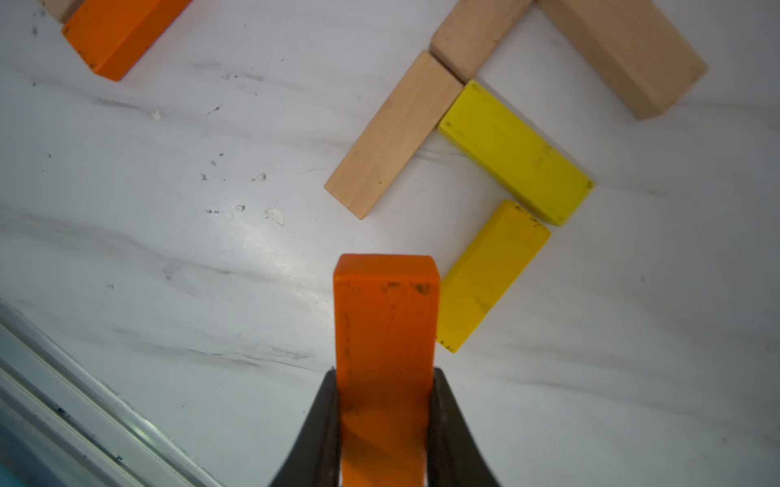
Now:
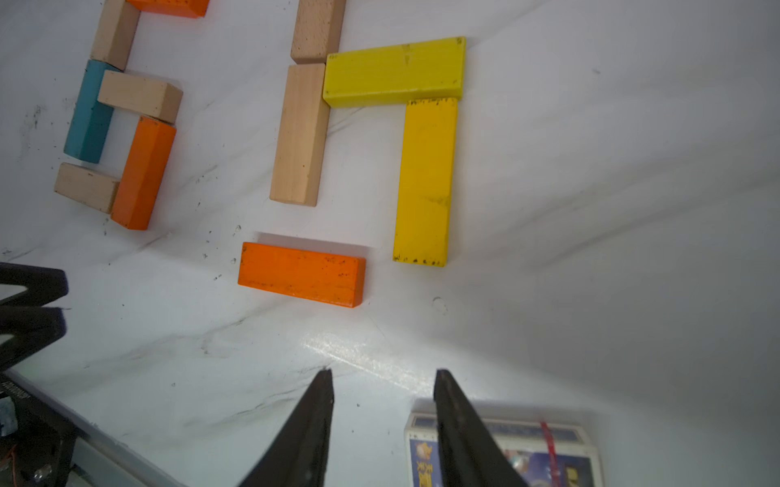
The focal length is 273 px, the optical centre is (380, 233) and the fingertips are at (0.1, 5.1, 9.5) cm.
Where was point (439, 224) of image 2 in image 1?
[471, 324]
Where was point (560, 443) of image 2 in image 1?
out of view
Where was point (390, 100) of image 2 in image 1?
[496, 179]
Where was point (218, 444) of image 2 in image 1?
[155, 365]
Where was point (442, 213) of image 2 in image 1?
[479, 316]
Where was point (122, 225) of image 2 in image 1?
[84, 59]
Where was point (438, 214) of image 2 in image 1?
[476, 315]
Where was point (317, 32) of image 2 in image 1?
[477, 40]
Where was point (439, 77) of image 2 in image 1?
[552, 203]
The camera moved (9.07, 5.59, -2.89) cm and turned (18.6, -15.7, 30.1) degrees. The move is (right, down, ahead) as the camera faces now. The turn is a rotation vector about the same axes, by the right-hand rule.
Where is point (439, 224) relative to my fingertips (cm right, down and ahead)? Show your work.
Same point in image 1: (471, 324)
Lens distortion: small
Corrected for the turn = (471, 324) rotated by (-18.6, 15.7, -30.1) degrees = (663, 355)
Disparity in x = 663 - 439 = 224 px
Pixels from centre = 663 - 380 = 283 px
Depth = (focal length * move right - pixels from centre * move ahead) / disparity = (273 * 9.07 - 283 * (-2.89)) / 224 = (2476.11 - (-817.87)) / 224 = 3293.98 / 224 = 14.7 cm
Right of the camera = (x - centre x) * depth / focal length = (439 - 380) * 14.7 / 273 = 3.2 cm
Down from the camera = (y - centre y) * depth / focal length = (224 - 233) * 14.7 / 273 = -0.5 cm
Offset = (right, down, depth) - fingertips = (3.2, -0.5, 14.7) - (0.1, 5.1, 9.5) = (3.1, -5.6, 5.2) cm
Would closing now pinch that exact spot? no
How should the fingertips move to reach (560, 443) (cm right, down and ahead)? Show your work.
Same point in image 1: out of view, so can't triangulate
Estimated depth ~ 12.5 cm
Right of the camera ~ 8.3 cm
Down from the camera ~ 9.0 cm
Offset = (right, down, depth) - fingertips = (8.3, 9.0, 12.5) - (0.1, 5.1, 9.5) = (8.2, 3.9, 3.0) cm
Would closing now pinch that exact spot? no
